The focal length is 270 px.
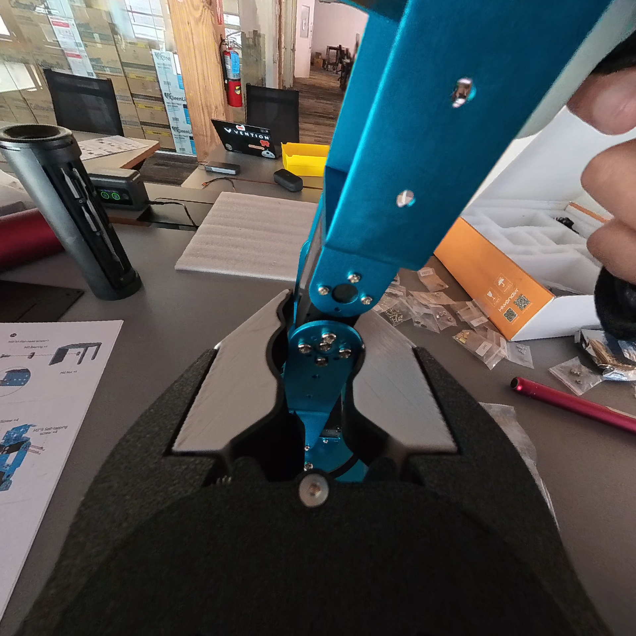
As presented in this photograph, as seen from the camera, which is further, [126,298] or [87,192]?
[126,298]

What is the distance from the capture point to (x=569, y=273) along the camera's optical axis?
0.444m

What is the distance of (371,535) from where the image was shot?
0.150ft

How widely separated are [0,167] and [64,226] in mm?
1656

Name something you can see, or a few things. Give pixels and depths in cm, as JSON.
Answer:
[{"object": "blue metal arm assembly", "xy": [406, 165], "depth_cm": 5.5}]

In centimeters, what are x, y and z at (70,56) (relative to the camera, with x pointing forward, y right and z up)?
(297.0, -276.0, 291.5)

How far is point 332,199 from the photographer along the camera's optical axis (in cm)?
8.5

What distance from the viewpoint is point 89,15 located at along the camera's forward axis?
275.8cm

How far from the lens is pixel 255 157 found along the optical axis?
155.7cm

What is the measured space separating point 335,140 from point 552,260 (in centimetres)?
49.9

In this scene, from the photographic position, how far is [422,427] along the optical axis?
0.068 metres

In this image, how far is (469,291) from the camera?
0.439m

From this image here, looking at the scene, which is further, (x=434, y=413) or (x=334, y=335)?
(x=334, y=335)

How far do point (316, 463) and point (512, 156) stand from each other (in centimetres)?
43.0

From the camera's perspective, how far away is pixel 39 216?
366 millimetres

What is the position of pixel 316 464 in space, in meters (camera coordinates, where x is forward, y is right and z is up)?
(0.176, -0.001, -0.097)

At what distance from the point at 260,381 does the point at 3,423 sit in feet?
1.029

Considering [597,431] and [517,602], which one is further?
[597,431]
